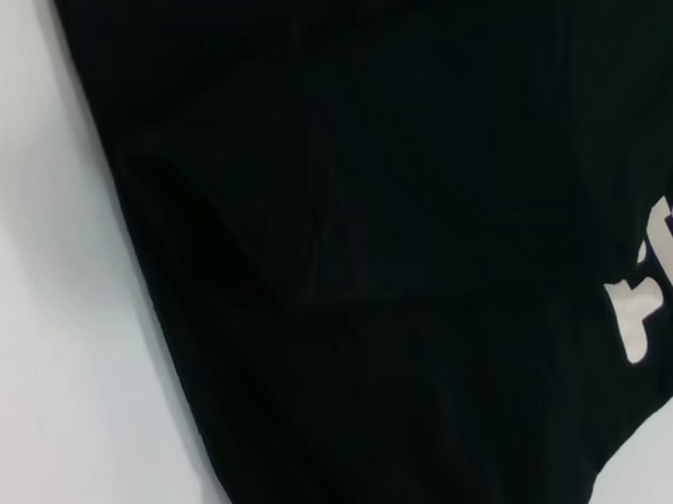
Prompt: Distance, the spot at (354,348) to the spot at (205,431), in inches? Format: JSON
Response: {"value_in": 2}

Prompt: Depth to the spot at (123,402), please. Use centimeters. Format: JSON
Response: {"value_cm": 17}

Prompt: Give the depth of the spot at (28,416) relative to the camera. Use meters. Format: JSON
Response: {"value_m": 0.15}

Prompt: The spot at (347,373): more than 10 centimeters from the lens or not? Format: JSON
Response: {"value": true}

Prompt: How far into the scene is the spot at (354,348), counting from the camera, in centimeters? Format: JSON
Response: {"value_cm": 21}

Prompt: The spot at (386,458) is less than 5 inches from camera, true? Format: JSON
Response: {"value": false}

